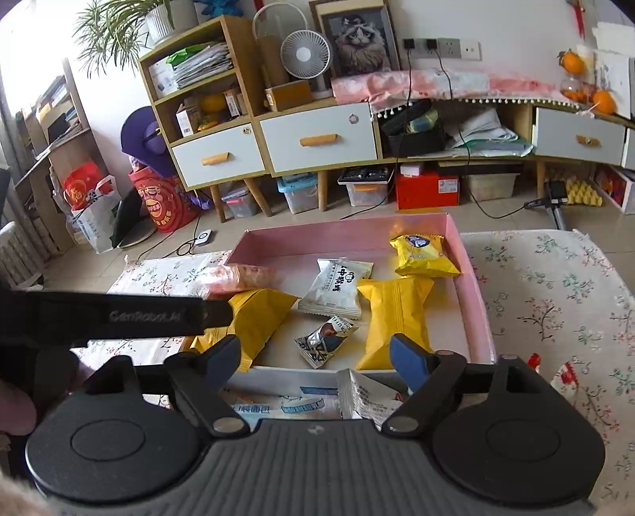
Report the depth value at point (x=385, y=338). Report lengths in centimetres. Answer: approximately 20 cm
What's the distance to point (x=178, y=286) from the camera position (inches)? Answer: approximately 15 in
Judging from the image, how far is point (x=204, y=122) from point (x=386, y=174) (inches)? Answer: approximately 28 in
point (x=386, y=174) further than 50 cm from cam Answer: yes
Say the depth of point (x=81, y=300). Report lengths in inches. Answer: approximately 3 in
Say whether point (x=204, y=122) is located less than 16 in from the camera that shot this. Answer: no
